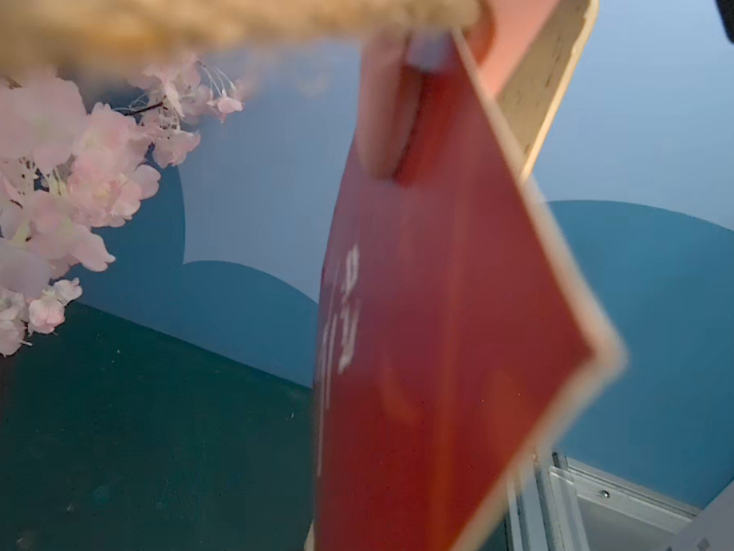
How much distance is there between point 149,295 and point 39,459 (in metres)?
0.224

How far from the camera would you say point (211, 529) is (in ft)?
1.579

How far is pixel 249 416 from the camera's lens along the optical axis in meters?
0.595

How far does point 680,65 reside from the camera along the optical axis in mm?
511

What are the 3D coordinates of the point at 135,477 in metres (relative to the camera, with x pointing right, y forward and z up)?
(-0.216, 0.490, -0.174)

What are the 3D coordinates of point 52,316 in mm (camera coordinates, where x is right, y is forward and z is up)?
(-216, 350, -26)

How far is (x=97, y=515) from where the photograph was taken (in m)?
0.452

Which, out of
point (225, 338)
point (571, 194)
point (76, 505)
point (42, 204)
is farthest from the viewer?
point (225, 338)

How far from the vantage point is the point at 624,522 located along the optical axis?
2.240 ft

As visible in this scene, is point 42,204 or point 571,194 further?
point 571,194

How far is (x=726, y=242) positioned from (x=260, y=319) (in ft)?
1.681

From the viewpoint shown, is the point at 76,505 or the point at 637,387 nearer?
the point at 76,505

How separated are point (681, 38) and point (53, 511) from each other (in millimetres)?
671

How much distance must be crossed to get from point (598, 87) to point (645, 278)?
20.7 centimetres

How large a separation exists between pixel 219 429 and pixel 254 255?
184 mm

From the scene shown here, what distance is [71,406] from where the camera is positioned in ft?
1.707

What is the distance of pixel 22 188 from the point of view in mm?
224

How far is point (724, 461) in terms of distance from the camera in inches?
28.59

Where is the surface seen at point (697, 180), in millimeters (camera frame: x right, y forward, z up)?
(325, 562, 90)

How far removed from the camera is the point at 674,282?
61.5 cm

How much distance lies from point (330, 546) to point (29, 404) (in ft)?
1.790

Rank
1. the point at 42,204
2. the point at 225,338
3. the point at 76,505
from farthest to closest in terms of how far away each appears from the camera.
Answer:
the point at 225,338 > the point at 76,505 > the point at 42,204
